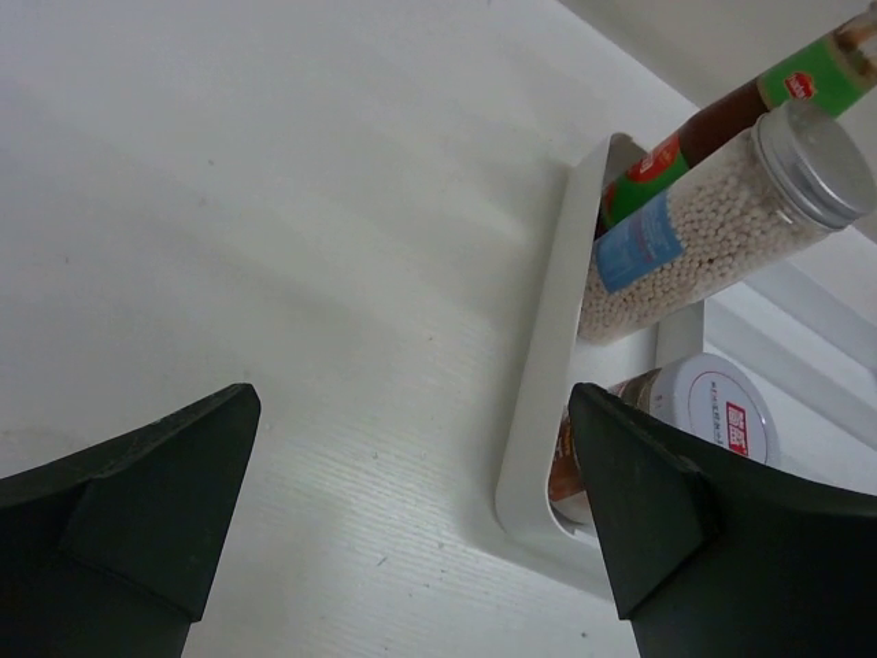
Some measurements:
Q: Measured only along the gripper's pointing direction, how far away from the fingertips is the pale-lidded spice jar at (789,181)?
A: 3.9 inches
Q: How far left/right must the TCP travel to sit in line with the white lid at (702,394)?
A: right: 4.4 inches
Q: left/right distance from the fingertips to the pale-lidded spice jar at (789,181)
A: right: 5.8 inches
Q: Give the along-axis distance from the fingertip plane to the white lid at (702,394).
A: 1.3 inches
